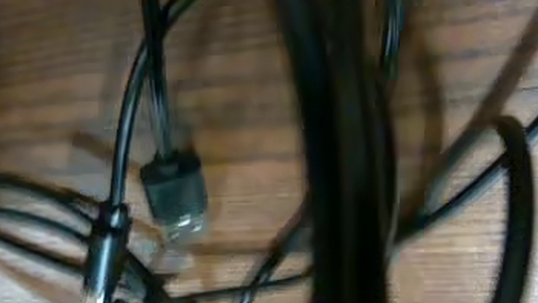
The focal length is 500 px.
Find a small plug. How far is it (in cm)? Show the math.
Location: (172, 177)
Edges: (149, 204), (204, 190)
Size in the image = √((204 - 149)² + (204 - 190)²) = 57 px
Actual size ≈ 1.5 cm
Distance from the camera = focal length · actual size / size in the image = 500 · 1.5 / 57 = 13.2 cm
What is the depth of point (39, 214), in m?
0.159
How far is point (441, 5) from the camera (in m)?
0.100
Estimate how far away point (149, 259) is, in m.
0.155
